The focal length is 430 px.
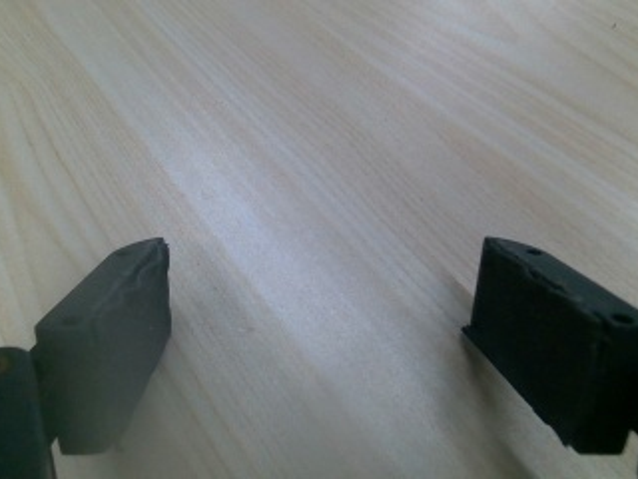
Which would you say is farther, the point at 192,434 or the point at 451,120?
the point at 451,120

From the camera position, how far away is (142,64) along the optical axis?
5.87 inches

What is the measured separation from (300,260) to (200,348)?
34 mm

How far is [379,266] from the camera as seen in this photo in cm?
11.7

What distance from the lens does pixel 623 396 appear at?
2.58 inches

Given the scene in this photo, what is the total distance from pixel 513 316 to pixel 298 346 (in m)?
0.048

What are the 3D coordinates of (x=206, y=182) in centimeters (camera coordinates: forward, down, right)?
(12.7, -1.7, -3.4)

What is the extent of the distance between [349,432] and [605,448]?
0.155 feet

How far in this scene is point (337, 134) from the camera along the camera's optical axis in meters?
0.138

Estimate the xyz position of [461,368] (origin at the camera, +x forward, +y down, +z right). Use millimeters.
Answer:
(106, 31, 34)

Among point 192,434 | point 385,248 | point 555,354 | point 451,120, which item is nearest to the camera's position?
point 555,354

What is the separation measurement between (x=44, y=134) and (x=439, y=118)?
128mm

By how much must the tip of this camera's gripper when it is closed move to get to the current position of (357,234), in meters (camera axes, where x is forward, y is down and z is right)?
(0.009, -0.010, 0.011)

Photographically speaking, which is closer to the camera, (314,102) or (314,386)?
(314,386)

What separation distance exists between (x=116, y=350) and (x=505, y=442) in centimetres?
8.4

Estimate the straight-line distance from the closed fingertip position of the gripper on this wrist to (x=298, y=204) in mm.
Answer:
23

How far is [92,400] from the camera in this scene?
63 millimetres

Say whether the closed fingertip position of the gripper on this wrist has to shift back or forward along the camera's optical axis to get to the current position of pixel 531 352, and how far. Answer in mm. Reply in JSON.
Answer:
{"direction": "back", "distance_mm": 36}

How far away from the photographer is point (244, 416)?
0.317 ft

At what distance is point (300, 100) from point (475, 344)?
9.2cm

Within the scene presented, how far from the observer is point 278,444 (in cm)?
9.4

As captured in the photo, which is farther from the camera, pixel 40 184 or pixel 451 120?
pixel 451 120

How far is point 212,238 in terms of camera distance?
0.118m

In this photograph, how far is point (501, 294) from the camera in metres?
0.085

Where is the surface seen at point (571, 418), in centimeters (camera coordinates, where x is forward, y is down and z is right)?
(6.9, 2.7, 3.8)

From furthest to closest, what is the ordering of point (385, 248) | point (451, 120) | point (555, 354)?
point (451, 120) > point (385, 248) > point (555, 354)

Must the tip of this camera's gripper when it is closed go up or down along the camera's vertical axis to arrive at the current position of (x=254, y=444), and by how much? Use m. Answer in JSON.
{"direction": "down", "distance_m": 0.036}
